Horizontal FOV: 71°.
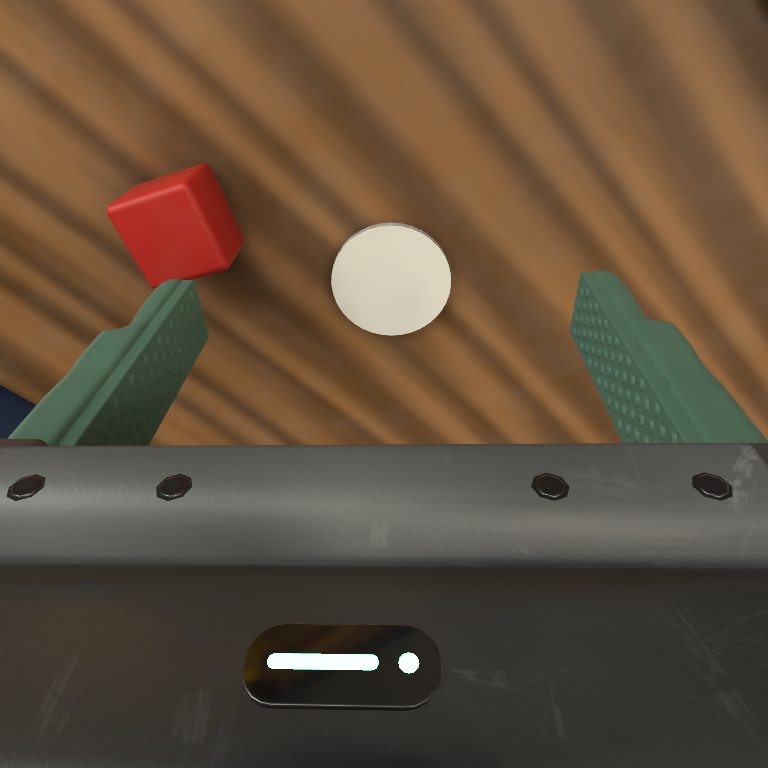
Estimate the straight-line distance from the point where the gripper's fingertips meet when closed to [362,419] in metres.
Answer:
0.34

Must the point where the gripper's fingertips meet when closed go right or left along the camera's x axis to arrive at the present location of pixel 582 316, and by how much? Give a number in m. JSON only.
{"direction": "right", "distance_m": 0.055}

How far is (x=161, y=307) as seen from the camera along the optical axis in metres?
0.14

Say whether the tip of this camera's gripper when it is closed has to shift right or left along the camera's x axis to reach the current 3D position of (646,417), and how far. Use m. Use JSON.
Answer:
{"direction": "right", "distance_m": 0.054}

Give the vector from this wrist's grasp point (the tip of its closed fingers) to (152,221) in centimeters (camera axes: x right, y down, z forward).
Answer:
(-14.5, -7.8, 17.7)

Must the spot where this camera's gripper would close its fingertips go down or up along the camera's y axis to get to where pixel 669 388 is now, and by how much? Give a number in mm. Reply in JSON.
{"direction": "down", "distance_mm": 24}

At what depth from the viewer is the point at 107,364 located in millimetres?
122

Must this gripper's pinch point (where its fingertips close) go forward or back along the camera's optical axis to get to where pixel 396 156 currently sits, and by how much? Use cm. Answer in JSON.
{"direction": "forward", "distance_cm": 19.7}

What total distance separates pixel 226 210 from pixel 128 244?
0.07m

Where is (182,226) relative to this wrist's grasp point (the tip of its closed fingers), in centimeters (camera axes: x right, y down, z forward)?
(-12.7, -7.5, 17.8)

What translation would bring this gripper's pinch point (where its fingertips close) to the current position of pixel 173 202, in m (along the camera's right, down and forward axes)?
(-0.129, -0.088, 0.169)

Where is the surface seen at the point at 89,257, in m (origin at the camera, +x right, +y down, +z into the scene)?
(-0.222, -0.095, 0.408)

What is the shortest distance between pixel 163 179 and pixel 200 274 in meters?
0.07

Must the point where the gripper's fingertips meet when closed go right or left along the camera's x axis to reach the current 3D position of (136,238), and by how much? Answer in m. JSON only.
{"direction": "left", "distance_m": 0.159}

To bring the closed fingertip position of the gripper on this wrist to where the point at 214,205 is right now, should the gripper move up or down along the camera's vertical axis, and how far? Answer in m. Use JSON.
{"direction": "up", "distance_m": 0.094}

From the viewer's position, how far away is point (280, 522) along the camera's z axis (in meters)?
0.07

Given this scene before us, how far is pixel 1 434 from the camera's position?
0.46 metres

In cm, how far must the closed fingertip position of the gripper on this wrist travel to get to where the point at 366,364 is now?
29.7

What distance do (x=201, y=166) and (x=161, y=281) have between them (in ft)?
0.26

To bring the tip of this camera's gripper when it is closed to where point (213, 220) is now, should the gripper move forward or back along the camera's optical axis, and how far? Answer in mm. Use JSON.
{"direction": "forward", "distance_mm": 186}
